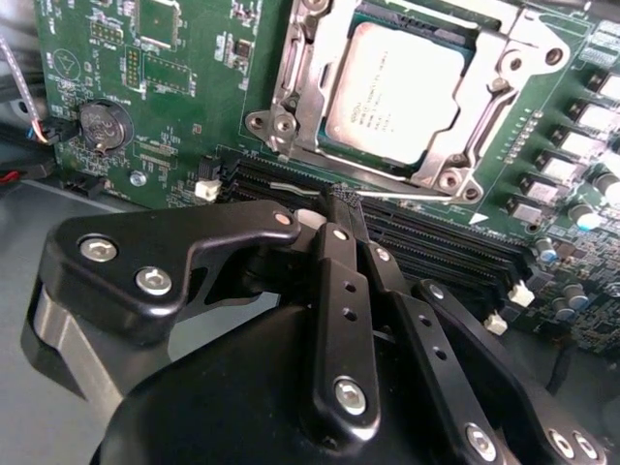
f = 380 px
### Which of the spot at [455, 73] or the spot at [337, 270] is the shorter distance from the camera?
spot at [337, 270]

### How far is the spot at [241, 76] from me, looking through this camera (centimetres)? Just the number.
15.0

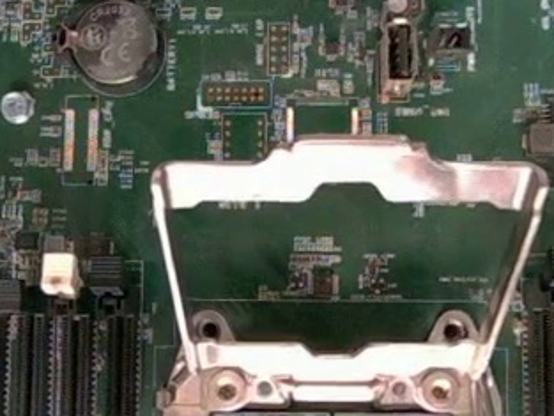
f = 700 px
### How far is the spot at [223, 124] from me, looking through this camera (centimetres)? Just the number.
16.6

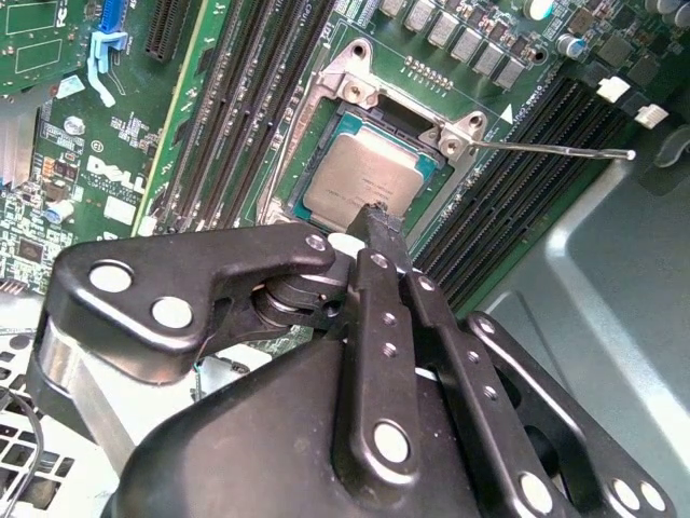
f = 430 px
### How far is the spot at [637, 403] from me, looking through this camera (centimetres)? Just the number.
13.7

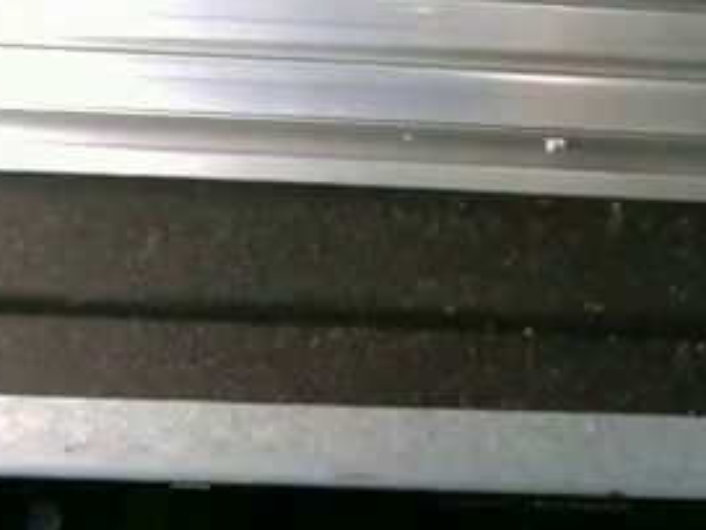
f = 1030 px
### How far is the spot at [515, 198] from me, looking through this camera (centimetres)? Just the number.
6.3

